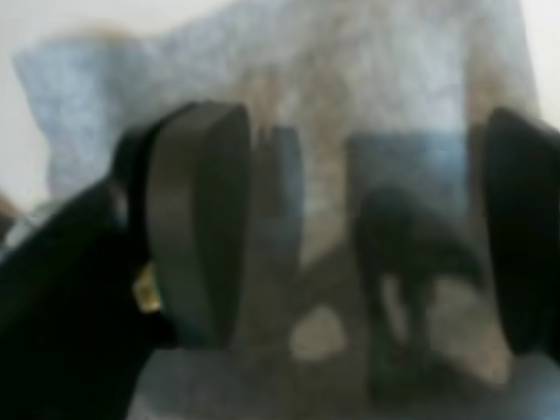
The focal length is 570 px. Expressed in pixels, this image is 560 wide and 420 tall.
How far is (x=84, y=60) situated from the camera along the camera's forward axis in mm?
160

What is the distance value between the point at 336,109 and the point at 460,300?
0.193 ft

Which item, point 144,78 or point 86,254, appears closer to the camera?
point 86,254

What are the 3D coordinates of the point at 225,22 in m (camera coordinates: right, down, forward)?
(-0.014, -0.052, 0.160)

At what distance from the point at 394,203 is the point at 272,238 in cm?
3.4

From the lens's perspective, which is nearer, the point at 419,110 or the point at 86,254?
the point at 86,254

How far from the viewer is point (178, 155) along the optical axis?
8.9 cm

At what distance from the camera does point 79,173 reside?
16.9 cm

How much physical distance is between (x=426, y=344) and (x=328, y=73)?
74 mm

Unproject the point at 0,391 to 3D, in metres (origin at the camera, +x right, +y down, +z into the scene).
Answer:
(-0.030, 0.019, 0.067)

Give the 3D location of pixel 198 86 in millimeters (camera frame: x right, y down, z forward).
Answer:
(-22, -35, 164)

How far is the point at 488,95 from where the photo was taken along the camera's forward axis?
13.6 centimetres

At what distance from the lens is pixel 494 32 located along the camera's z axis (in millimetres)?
134

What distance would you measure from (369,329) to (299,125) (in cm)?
5.7

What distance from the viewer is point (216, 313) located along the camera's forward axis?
0.308 feet

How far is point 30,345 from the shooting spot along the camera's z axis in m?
0.071

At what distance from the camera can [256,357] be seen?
0.165 metres

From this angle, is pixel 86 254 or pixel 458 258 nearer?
pixel 86 254

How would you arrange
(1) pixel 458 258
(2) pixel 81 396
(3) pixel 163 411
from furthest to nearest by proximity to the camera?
(3) pixel 163 411, (1) pixel 458 258, (2) pixel 81 396

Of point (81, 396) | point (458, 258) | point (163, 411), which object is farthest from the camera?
point (163, 411)

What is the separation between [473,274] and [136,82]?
0.104 metres

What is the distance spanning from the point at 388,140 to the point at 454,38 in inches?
1.20

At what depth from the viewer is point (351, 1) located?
146 millimetres
